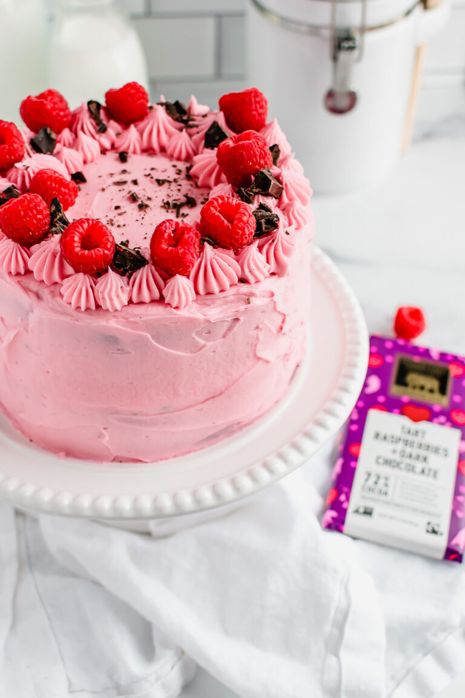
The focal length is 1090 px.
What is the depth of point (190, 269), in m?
0.45
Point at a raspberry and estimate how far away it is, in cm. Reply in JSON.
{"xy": [175, 247], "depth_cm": 44.7}
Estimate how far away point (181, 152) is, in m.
0.52
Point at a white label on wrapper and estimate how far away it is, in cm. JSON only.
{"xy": [404, 483], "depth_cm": 53.9}
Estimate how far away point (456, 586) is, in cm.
51.5
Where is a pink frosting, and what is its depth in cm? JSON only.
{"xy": [33, 168], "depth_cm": 49.1}
